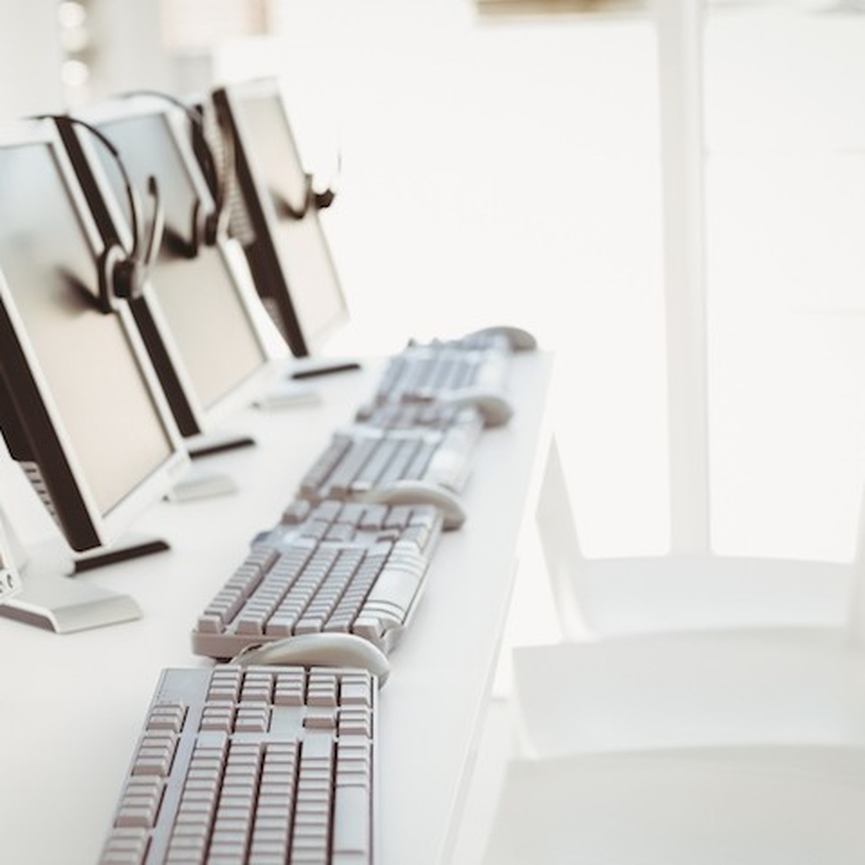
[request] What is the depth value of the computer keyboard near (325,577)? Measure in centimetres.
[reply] 178 cm
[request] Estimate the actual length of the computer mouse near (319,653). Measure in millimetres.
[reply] 103 mm
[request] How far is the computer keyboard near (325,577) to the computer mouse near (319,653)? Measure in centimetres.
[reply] 18 cm
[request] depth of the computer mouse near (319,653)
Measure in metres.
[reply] 1.61 m
